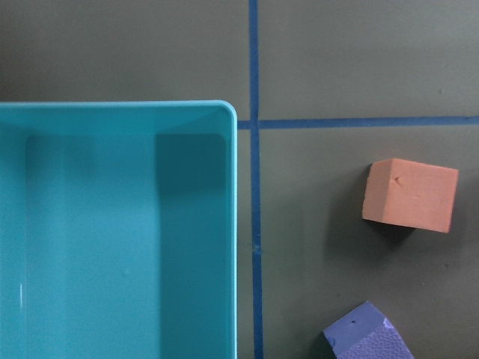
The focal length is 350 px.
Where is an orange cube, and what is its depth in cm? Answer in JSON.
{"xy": [409, 194], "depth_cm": 32.5}
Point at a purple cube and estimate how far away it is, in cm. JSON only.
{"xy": [363, 334], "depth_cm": 33.1}
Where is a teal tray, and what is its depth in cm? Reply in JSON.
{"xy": [118, 190], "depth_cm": 37.9}
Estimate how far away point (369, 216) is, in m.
0.361
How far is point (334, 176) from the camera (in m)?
0.383
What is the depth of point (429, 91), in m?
0.384
